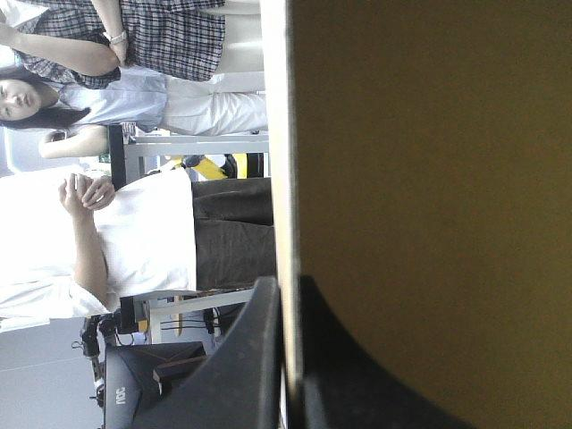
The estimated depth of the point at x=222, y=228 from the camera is 4.3 feet.
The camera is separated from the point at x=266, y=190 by 4.5 feet.
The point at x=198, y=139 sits 5.4 feet from the camera.
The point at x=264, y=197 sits 4.5 feet from the camera.
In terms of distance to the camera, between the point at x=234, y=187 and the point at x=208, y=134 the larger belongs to the point at x=208, y=134.
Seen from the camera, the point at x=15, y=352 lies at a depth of 8.7 feet.
